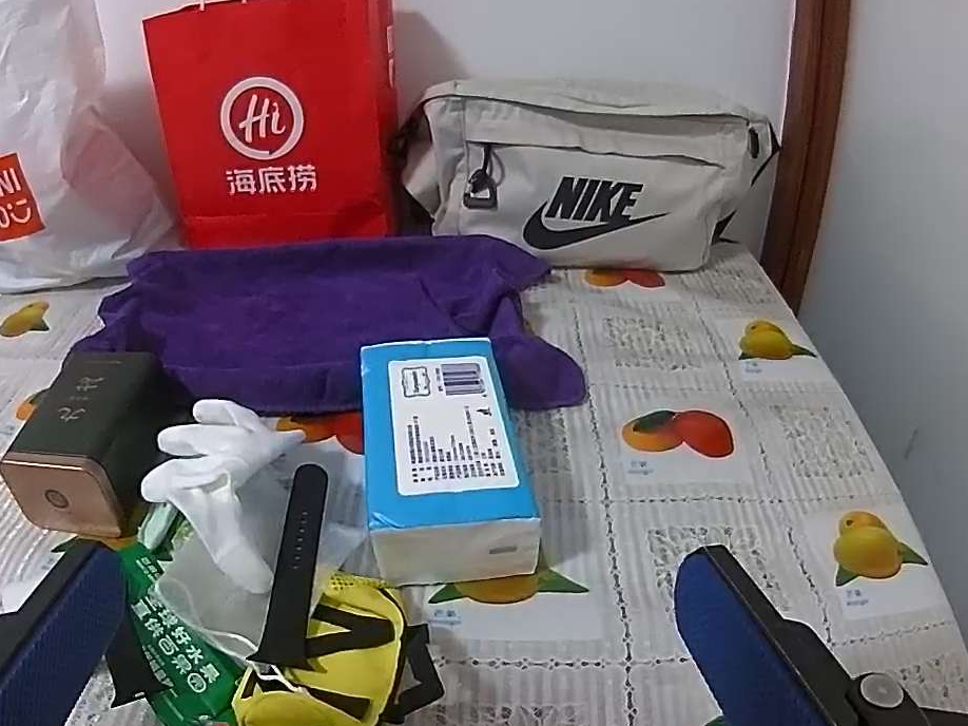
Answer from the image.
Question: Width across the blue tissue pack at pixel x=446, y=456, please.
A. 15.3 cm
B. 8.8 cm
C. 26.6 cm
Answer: B

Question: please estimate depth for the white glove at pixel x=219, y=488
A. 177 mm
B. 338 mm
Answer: B

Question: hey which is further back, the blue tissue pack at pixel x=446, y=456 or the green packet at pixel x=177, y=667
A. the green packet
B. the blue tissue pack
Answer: B

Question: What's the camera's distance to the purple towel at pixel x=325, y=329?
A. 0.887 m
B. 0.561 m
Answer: B

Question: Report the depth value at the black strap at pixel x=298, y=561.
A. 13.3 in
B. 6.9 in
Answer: A

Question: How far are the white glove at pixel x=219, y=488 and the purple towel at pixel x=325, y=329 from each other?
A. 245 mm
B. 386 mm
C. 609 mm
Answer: A

